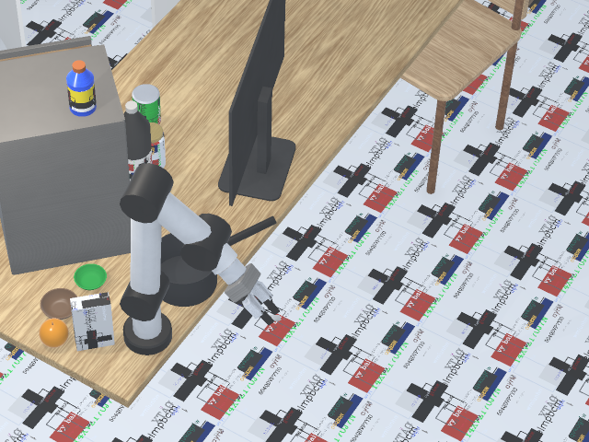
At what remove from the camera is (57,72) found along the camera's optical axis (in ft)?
13.83

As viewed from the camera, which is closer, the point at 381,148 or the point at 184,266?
the point at 184,266

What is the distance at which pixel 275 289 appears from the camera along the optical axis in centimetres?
544.9

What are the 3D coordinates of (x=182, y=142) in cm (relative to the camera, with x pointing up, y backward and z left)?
(21.2, -473.9, 30.1)

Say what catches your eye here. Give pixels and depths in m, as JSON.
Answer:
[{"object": "monitor", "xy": [251, 119], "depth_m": 4.430}, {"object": "bottle", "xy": [81, 90], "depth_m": 4.056}]

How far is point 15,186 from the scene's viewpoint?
164.87 inches

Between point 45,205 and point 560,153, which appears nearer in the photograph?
point 45,205

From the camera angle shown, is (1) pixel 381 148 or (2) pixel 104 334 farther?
(1) pixel 381 148

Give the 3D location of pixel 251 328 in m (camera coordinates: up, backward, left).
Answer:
(-0.326, -5.351, 0.130)

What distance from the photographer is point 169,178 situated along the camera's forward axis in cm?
390.2

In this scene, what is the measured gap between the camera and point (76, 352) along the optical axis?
4283mm

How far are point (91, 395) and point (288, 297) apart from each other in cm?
68.9

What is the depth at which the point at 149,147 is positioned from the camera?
448.9 centimetres

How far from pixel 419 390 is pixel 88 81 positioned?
1656 mm

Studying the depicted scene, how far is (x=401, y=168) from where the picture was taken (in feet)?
18.99

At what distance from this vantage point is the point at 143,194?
3838 millimetres

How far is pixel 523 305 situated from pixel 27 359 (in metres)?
1.52

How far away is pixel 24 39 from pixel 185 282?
5.718 ft
